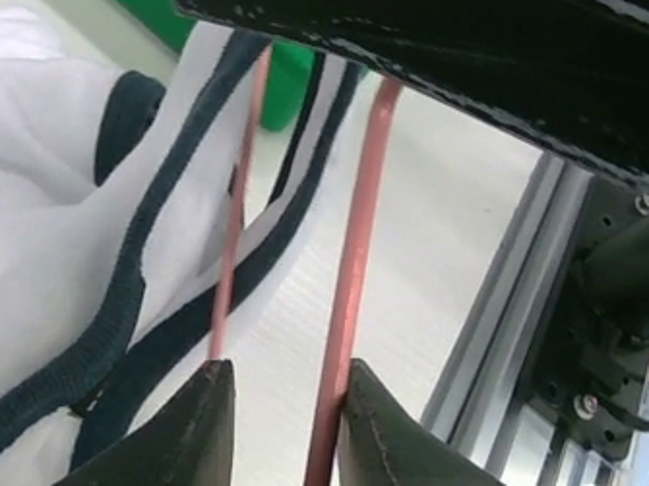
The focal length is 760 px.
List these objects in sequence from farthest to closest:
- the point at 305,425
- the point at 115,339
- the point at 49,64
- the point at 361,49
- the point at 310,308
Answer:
the point at 310,308, the point at 305,425, the point at 49,64, the point at 115,339, the point at 361,49

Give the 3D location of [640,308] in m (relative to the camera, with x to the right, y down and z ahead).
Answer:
(0.170, 0.036, 0.416)

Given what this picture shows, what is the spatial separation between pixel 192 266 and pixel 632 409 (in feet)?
0.96

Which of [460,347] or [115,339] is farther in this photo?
[460,347]

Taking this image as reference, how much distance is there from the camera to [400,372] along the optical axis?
1.200ft

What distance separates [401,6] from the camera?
108 mm

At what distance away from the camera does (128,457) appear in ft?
0.30

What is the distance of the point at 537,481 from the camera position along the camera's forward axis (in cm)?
37.6

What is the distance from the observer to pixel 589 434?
0.39 meters

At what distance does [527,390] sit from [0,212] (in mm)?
276

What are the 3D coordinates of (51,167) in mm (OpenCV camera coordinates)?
(-93, -26, 254)

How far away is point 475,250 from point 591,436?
0.12 metres

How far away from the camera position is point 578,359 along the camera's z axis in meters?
0.41

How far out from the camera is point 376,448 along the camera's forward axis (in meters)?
0.10

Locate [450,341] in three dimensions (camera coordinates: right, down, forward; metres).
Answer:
(0.064, 0.051, 0.392)

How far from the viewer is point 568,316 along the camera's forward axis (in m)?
0.43

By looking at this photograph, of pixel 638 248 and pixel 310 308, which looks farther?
pixel 638 248

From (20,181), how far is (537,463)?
27.9 centimetres

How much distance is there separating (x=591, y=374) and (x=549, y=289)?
0.06 metres

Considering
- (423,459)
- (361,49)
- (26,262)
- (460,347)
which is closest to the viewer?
(423,459)

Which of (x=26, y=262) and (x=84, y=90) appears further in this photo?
(x=84, y=90)

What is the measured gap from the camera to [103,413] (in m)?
0.22
